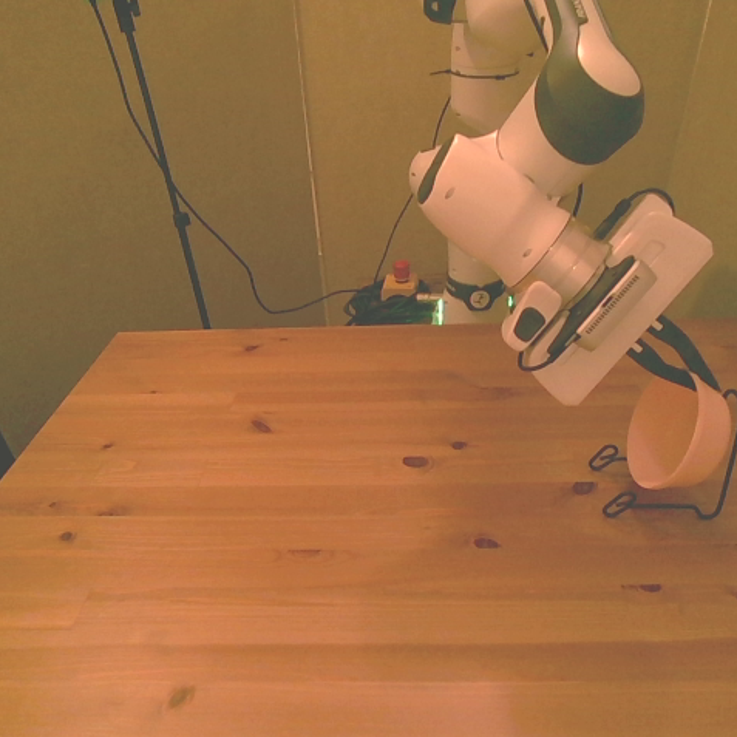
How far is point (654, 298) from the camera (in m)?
0.565
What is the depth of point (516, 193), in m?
0.540
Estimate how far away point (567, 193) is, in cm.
59.2
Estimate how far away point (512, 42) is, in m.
0.681
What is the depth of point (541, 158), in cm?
55.3
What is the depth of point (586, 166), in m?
0.550
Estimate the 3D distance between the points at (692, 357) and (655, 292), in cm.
7.5
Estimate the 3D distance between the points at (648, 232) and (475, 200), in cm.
16.1
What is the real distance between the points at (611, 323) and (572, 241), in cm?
9.0
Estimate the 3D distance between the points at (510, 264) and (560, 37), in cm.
20.1
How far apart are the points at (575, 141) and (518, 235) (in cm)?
9.0
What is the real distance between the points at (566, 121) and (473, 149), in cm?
8.2
